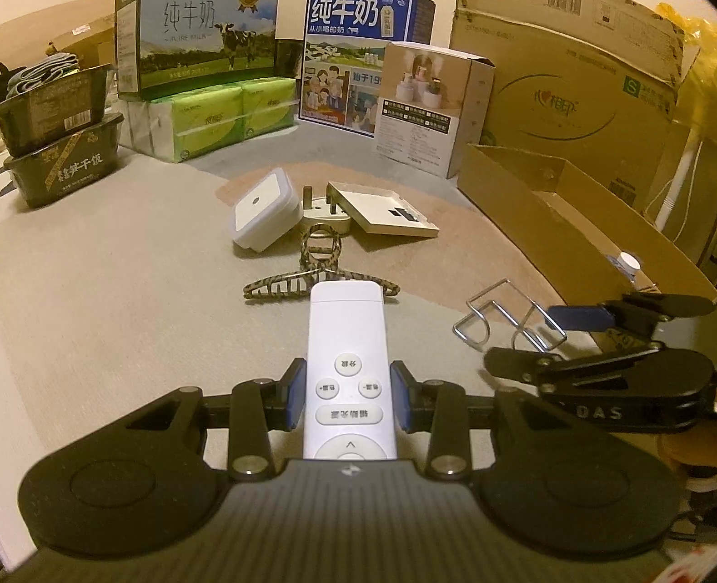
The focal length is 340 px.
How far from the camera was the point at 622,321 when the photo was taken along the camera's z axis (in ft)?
0.585

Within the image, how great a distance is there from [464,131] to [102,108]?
534mm

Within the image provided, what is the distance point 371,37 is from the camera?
45.2 centimetres

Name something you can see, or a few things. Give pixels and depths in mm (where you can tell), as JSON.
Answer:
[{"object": "humidifier box", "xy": [427, 105], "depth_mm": 408}, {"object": "white remote control", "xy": [348, 342], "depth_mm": 154}, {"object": "white night-light plug", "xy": [263, 215], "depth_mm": 251}, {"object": "flat cream box", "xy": [382, 210]}, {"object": "white plug adapter", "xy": [325, 210], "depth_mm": 305}]

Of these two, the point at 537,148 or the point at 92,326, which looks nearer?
the point at 92,326

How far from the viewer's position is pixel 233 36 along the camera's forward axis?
412mm

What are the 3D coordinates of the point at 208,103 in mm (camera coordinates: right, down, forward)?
(-212, -267, 396)

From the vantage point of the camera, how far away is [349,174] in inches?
16.63

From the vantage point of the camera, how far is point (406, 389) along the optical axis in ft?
0.362

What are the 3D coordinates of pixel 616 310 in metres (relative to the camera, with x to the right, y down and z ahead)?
(0.176, 0.014, 0.182)

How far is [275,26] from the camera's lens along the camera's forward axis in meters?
0.463

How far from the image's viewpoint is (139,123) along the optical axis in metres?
0.401

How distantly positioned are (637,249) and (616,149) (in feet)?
0.564

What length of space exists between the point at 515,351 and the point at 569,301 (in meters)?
0.141

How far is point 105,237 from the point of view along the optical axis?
26.8cm

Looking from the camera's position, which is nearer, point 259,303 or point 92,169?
point 259,303

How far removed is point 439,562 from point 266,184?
0.948 feet

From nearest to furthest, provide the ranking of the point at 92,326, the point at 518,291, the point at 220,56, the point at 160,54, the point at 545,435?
the point at 545,435 < the point at 92,326 < the point at 518,291 < the point at 160,54 < the point at 220,56
